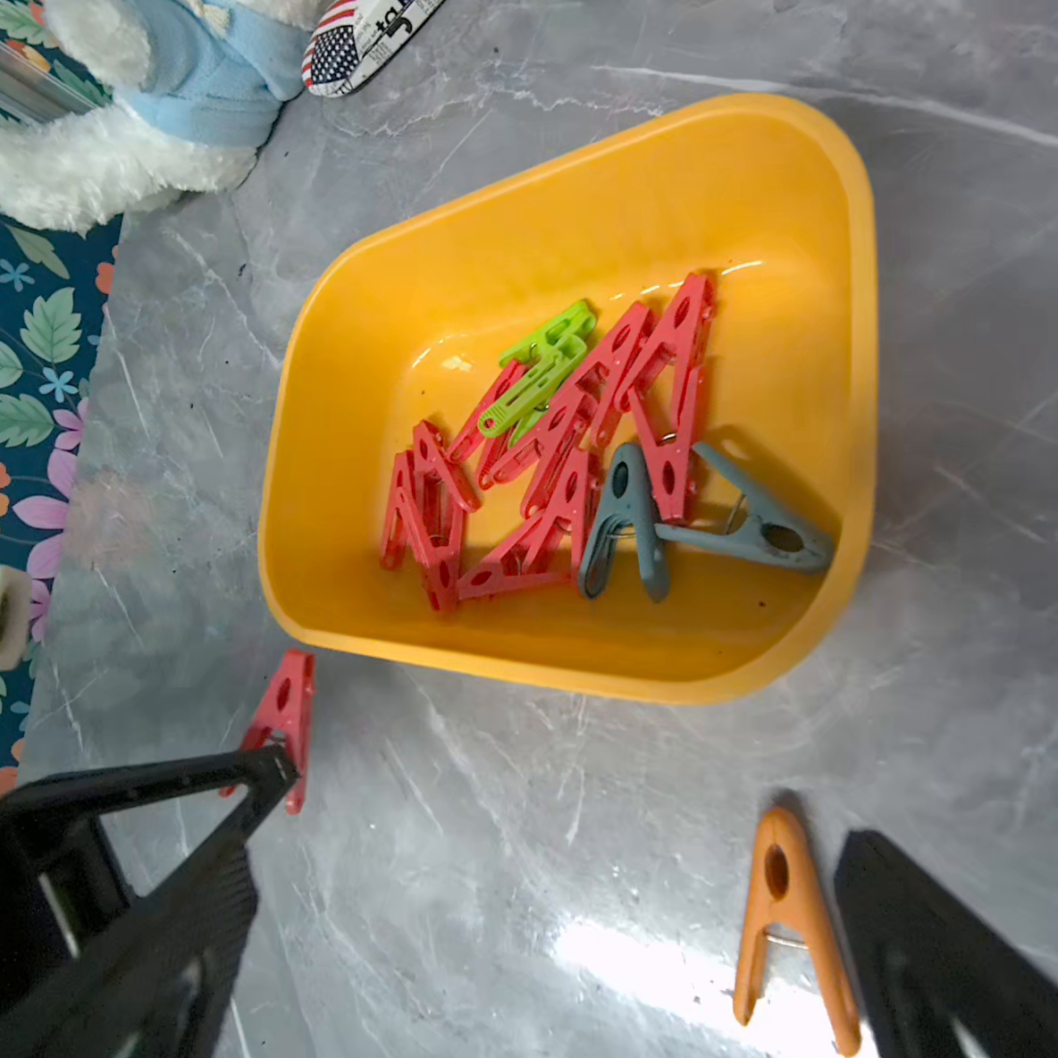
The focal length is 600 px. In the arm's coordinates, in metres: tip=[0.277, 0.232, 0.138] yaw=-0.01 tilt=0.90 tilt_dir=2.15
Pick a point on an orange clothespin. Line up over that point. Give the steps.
Orange clothespin: pixel (786, 899)
Where the gripper would land: (755, 773)
Offset right in the image ≈ 0.009 m
Offset up in the image ≈ -0.031 m
Image right, in the arm's axes = (cos(yaw), sin(yaw)) = (cos(-0.01), sin(-0.01)) = (1.000, -0.010)
Image up, in the arm's axes = (-sin(yaw), cos(yaw)) = (0.010, 1.000)
Move = offset right × image right + offset up × image up = 0.009 × (1.000, -0.010) + (-0.031) × (0.010, 1.000) = (0.009, -0.031) m
New position = tip + move = (0.277, 0.232) + (0.009, -0.031) = (0.286, 0.201) m
Length of the move = √(0.009² + (-0.031)²) = 0.032 m
Lined up before moving (within 0.02 m)? 0.032 ≥ 0.02, so no
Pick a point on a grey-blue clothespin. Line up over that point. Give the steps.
Grey-blue clothespin: pixel (775, 538)
Where the gripper would land: (755, 773)
Offset right in the image ≈ 0.013 m
Offset up in the image ≈ 0.071 m
Image right, in the arm's axes = (cos(yaw), sin(yaw)) = (cos(-0.01), sin(-0.01)) = (1.000, -0.010)
Image up, in the arm's axes = (-sin(yaw), cos(yaw)) = (0.010, 1.000)
Move = offset right × image right + offset up × image up = 0.013 × (1.000, -0.010) + 0.071 × (0.010, 1.000) = (0.014, 0.071) m
New position = tip + move = (0.277, 0.232) + (0.014, 0.071) = (0.291, 0.303) m
Length of the move = √(0.014² + 0.071²) = 0.072 m
Lined up before moving (within 0.02 m)? 0.072 ≥ 0.02, so no
